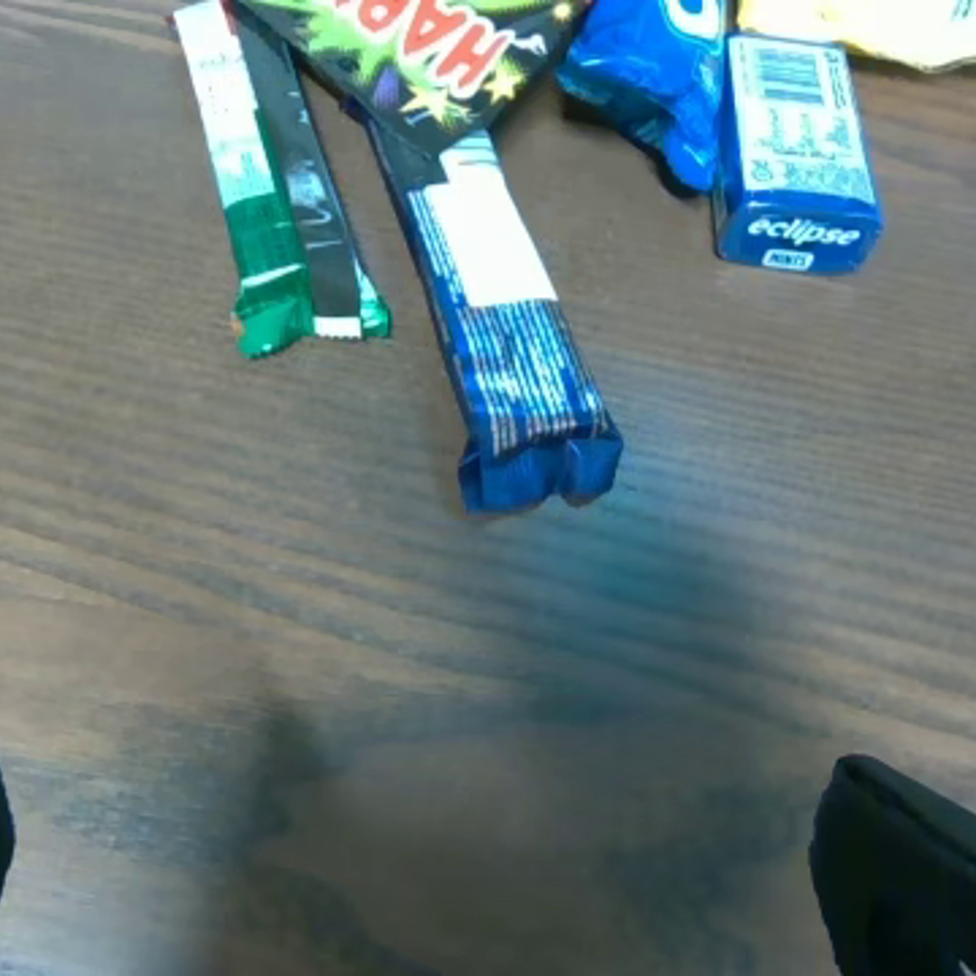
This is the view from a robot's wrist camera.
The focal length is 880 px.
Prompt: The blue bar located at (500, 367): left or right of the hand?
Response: right

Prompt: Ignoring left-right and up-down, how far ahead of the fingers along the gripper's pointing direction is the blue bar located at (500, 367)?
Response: 120 millimetres

